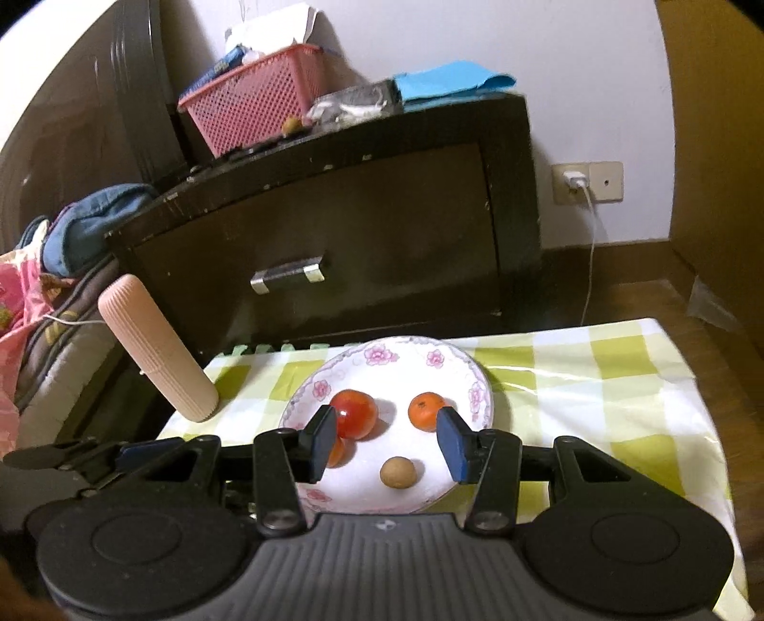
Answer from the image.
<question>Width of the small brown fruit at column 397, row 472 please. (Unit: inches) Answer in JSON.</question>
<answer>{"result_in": 1.1}</answer>
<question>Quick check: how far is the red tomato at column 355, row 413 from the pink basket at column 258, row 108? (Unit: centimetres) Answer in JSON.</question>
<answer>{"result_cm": 51.1}</answer>
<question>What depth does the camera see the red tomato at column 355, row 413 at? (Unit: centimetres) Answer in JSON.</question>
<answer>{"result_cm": 28.7}</answer>
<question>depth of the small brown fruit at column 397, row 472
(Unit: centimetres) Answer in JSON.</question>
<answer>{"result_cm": 24.6}</answer>
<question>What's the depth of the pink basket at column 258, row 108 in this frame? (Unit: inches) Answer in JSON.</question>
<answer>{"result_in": 18.8}</answer>
